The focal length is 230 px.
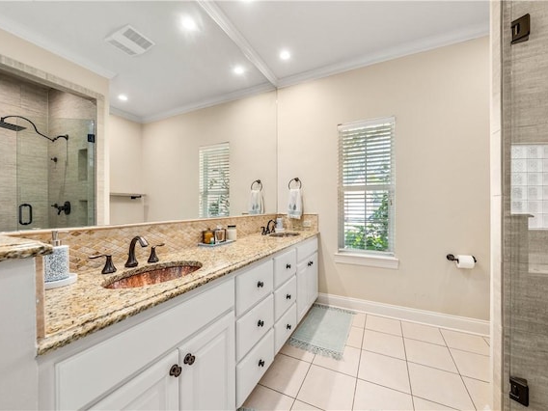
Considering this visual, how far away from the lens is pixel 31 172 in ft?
3.32

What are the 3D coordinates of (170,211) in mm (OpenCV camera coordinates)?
(-711, 44, 1601)

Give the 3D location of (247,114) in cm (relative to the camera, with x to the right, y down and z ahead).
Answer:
(-28, -100, 249)

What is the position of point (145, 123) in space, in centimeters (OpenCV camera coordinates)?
(-80, -52, 145)

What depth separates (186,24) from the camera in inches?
67.7

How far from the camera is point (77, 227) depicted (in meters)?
1.13

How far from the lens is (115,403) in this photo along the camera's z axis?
2.22ft

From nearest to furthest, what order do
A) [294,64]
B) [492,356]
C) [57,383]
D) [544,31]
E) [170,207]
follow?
[57,383] < [544,31] < [492,356] < [170,207] < [294,64]

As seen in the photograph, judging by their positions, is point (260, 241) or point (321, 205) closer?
point (260, 241)

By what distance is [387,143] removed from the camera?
2.31 m

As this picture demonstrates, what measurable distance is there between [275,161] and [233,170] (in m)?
0.72

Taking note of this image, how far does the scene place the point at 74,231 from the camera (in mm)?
1107

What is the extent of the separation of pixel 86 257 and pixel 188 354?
2.31 ft

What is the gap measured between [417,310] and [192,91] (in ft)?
9.41

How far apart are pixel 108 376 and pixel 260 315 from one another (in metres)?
0.87

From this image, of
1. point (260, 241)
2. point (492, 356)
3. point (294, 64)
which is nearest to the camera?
point (492, 356)

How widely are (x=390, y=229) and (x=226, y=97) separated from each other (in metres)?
2.12

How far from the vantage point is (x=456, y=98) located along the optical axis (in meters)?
2.00

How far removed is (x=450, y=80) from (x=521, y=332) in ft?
6.84

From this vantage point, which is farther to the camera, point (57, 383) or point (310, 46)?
point (310, 46)

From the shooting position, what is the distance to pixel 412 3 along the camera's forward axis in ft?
5.71

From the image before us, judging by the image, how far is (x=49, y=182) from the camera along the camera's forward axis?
1.05 metres
